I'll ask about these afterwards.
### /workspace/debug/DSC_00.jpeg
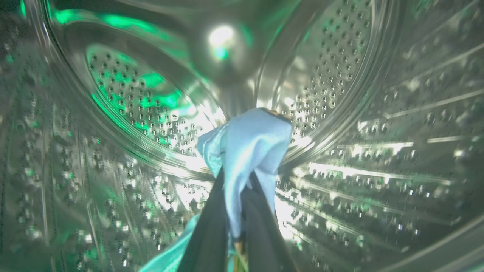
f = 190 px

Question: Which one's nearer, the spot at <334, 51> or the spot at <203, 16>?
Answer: The spot at <203, 16>.

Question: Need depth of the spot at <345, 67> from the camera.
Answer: 259 millimeters.

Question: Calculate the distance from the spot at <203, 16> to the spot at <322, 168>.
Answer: 264 millimeters.

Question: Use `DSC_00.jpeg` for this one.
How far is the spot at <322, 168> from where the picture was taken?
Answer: 281 millimeters.

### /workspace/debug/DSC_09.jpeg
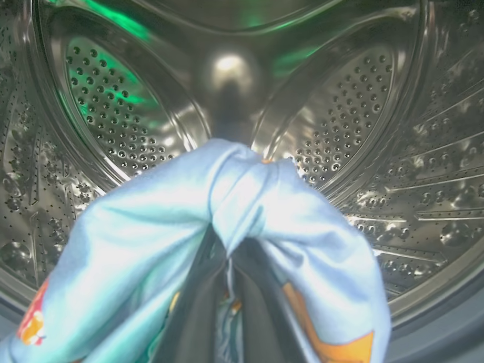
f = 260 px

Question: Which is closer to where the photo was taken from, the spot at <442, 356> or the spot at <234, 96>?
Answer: The spot at <442, 356>.

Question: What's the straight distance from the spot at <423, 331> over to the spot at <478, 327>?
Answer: 25 millimeters.

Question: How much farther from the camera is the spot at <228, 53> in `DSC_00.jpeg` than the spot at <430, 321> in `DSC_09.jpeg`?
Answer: 121 millimeters.

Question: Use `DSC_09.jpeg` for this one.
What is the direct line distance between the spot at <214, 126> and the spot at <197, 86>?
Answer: 53 millimeters.

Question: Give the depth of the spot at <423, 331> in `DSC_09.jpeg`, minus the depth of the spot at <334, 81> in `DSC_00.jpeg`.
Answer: -146 millimeters.

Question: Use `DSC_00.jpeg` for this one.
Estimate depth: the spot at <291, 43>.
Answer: 255 millimeters.

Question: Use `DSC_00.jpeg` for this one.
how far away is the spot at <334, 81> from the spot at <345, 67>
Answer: 24 millimeters.

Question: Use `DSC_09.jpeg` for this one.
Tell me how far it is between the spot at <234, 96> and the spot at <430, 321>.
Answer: 284 millimeters.

